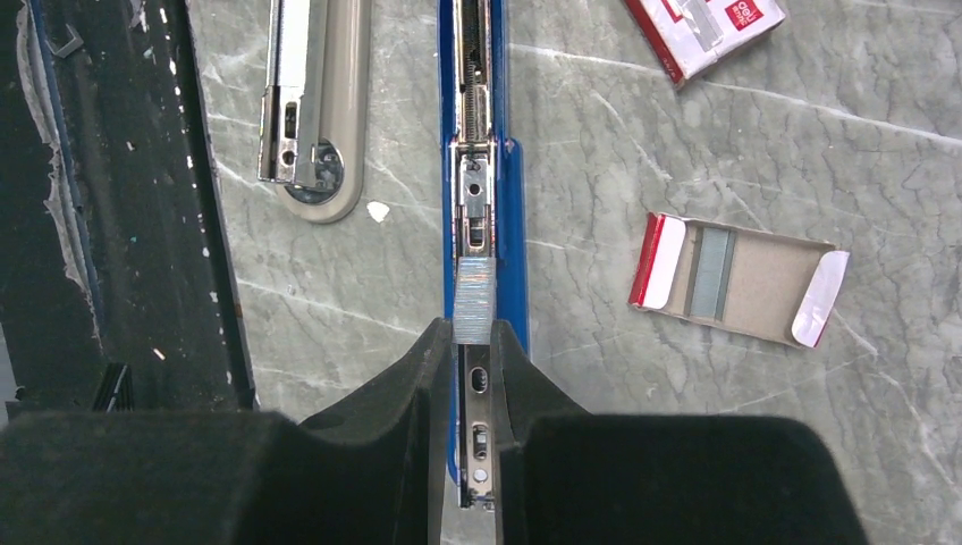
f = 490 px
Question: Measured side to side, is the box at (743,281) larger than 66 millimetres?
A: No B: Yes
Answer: A: No

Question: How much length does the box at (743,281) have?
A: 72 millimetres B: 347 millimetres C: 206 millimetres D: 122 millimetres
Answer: A: 72 millimetres

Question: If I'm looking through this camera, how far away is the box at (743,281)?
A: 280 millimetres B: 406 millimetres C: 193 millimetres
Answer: C: 193 millimetres

